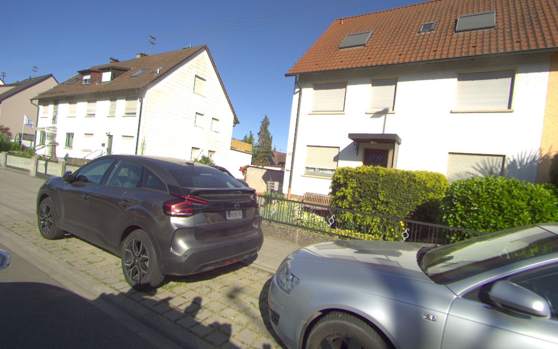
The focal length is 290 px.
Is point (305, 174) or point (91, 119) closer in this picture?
point (305, 174)

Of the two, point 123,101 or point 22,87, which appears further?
point 22,87

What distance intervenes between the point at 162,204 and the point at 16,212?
5.42m

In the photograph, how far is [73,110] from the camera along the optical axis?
2493 cm

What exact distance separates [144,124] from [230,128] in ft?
27.7

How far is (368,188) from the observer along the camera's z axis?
6.67 meters

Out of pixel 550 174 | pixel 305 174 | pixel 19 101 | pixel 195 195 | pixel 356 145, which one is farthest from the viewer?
pixel 19 101

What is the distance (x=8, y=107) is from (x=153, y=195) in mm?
45601

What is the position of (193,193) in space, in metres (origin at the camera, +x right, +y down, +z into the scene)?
(-0.96, 0.12, 3.17)

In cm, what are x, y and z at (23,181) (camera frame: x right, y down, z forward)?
(-1061, -4, 1186)

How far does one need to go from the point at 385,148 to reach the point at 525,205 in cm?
671

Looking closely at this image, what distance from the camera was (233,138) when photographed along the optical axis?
2709 centimetres

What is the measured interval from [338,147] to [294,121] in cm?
247

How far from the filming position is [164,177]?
11.4 ft

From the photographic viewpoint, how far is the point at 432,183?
21.8 feet

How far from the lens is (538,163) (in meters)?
8.78

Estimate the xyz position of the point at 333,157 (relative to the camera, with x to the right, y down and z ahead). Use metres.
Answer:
(2.27, -1.02, 12.31)

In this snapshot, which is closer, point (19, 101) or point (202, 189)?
point (202, 189)

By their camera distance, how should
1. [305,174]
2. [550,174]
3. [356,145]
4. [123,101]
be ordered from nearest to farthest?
[550,174] < [356,145] < [305,174] < [123,101]

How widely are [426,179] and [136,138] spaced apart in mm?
18754

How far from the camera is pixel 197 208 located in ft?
10.5

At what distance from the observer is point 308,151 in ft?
42.4

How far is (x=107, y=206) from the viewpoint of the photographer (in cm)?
367
